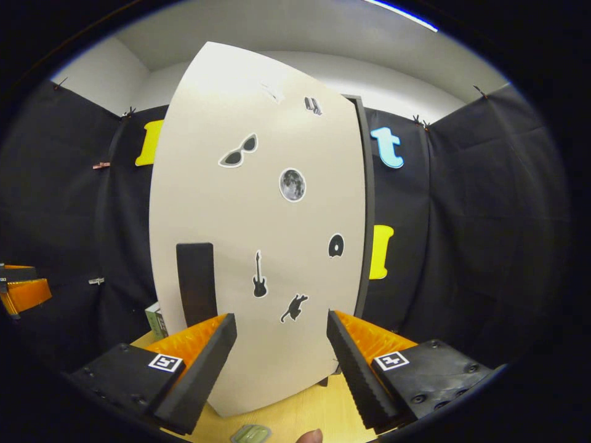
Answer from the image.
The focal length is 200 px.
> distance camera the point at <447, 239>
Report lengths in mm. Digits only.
884
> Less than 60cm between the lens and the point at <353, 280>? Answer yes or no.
Yes.
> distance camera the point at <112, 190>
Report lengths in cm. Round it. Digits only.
68
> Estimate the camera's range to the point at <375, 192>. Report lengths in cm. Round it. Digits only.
98
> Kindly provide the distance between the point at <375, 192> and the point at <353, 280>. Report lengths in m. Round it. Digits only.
0.74
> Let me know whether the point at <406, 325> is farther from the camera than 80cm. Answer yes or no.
Yes.
